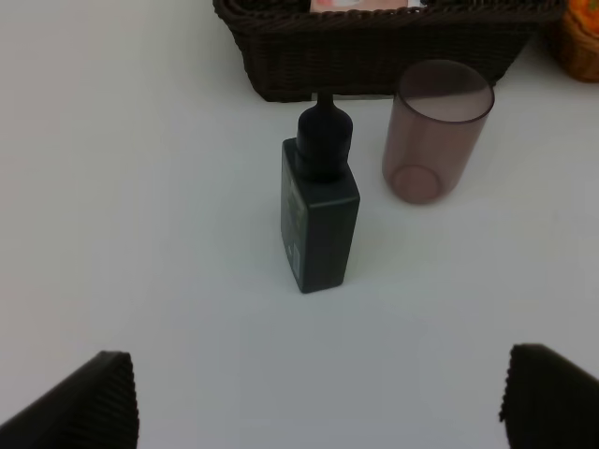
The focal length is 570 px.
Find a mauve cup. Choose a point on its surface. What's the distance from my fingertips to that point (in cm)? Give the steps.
Where the fingertips would meet: pixel (320, 365), depth ≈ 12.4 cm
Mauve cup: pixel (444, 100), depth ≈ 41.5 cm
Forward = object depth − fingertip depth = 41.5 − 12.4 = 29.1 cm
Right of the fingertips ≈ 9.8 cm
Down from the fingertips ≈ -12.2 cm
Distance = √(forward² + right² + down²) = √(29.1² + 9.8² + (-12.2)²) = 33.0 cm
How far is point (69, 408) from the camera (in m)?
0.095
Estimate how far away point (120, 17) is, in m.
0.599
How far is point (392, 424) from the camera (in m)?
0.360
